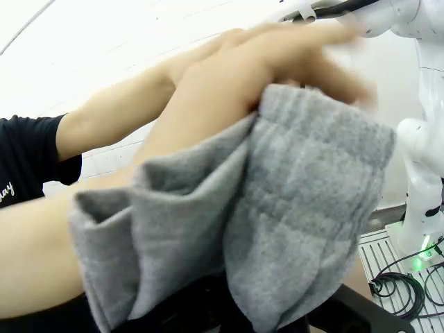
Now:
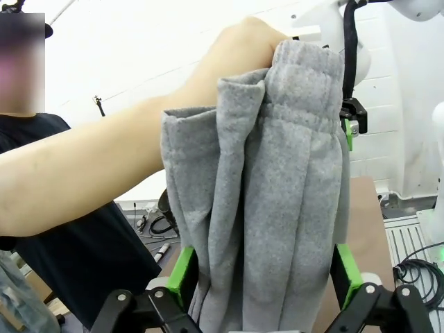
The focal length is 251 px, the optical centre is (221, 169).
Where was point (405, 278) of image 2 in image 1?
[381, 292]
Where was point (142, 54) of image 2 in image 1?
[100, 76]
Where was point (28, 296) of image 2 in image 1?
out of view
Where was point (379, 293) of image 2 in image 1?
on the gripper
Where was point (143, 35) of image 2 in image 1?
[101, 56]
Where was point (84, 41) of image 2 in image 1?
[43, 62]
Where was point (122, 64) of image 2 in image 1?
[80, 87]
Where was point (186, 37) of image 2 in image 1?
[144, 59]
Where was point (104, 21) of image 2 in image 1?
[63, 41]
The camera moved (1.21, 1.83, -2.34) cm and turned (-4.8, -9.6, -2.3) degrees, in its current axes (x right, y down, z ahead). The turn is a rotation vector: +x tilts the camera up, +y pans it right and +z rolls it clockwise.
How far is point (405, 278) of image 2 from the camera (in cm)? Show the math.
Same point in image 1: (381, 292)
Lens distortion: too large to triangulate
Depth by eye ≈ 48.7 cm
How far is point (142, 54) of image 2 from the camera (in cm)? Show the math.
Same point in image 1: (100, 76)
Lens distortion: too large to triangulate
Depth by eye ≈ 174.4 cm
